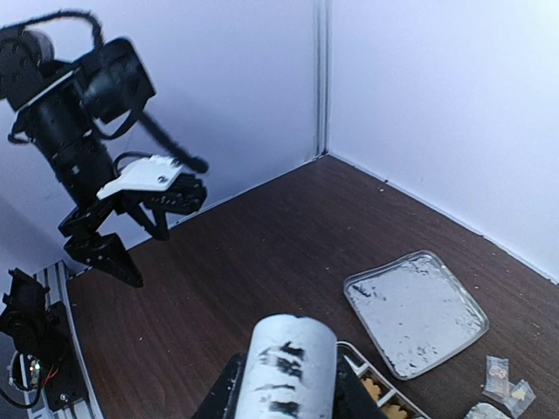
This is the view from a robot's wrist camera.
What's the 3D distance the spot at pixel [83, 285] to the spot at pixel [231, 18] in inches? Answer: 22.8 inches.
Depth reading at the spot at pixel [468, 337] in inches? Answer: 13.8 inches.
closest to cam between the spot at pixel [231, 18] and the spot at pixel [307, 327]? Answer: The spot at pixel [307, 327].
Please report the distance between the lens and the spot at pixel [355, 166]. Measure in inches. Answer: 29.2 inches.
